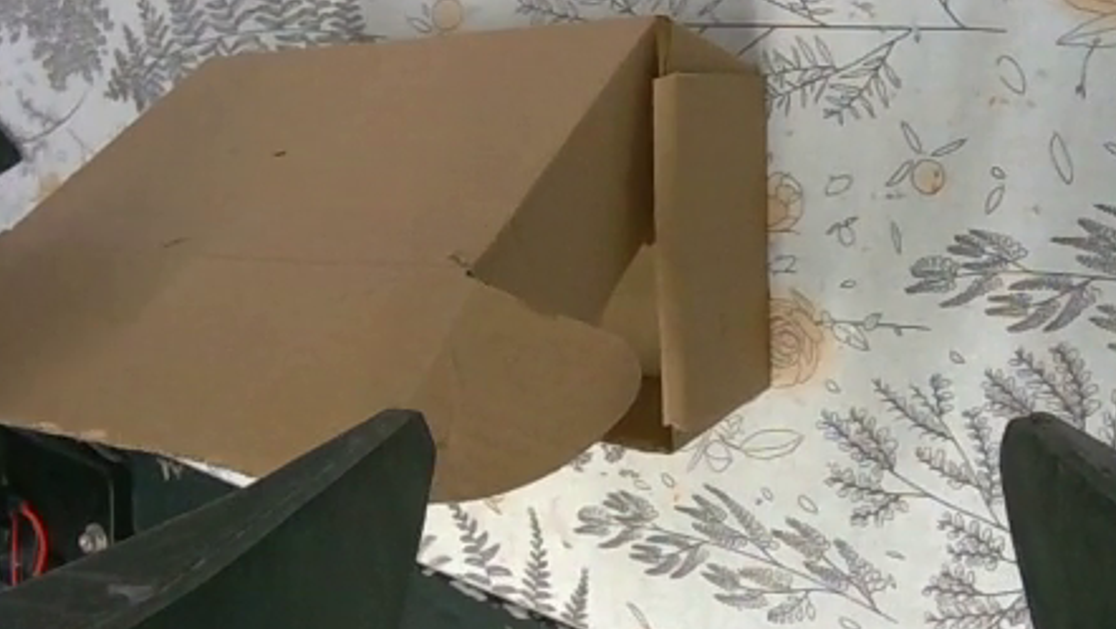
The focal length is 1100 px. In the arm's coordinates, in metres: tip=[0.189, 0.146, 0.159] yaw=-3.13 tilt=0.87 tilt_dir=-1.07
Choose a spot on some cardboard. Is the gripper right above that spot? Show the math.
Cardboard: pixel (438, 226)
Going straight down, the gripper lands at: (1015, 300)
Offset right in the picture ≈ -0.094 m
Offset up in the picture ≈ 0.023 m
Picture right, in the arm's axes = (cos(yaw), sin(yaw)) = (cos(-3.13), sin(-3.13)) = (-1.000, -0.012)
Picture up, in the arm's axes = (-sin(yaw), cos(yaw)) = (0.012, -1.000)
Move = offset right · picture right + offset up · picture up = -0.094 · (-1.000, -0.012) + 0.023 · (0.012, -1.000) = (0.094, -0.022) m
Target = tip + move = (0.189, 0.146) + (0.094, -0.022) = (0.283, 0.124) m
Length of the move = √(0.094² + (-0.022)²) = 0.097 m
Lined up (within 0.02 m)? 0.097 ≥ 0.02, so no
